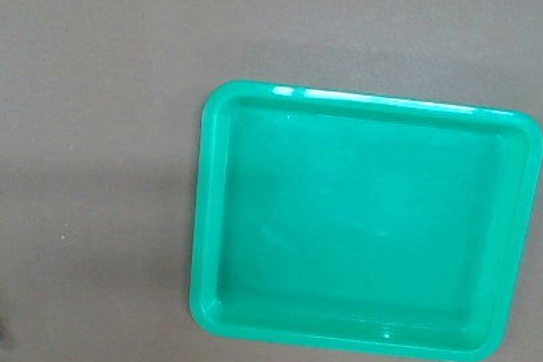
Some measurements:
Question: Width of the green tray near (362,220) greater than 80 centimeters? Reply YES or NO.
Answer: NO

